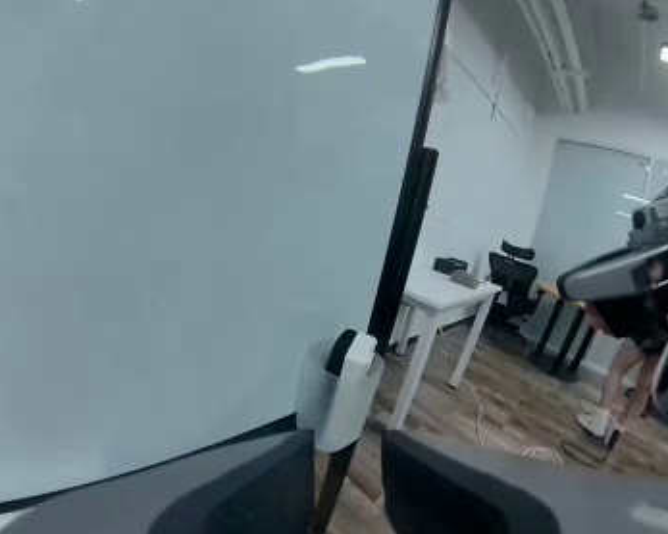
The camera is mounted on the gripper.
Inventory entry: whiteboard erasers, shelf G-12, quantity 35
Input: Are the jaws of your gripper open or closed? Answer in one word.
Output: Open
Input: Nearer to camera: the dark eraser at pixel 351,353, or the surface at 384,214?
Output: The dark eraser at pixel 351,353
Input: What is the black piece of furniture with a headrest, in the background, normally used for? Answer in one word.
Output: Sitting
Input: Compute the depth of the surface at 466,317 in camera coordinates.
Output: ~3.104m
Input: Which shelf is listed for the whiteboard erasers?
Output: Shelf G-12
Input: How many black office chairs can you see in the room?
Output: There is one black office chair.
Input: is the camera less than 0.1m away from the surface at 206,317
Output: No
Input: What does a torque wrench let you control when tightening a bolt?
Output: How much torque is applied
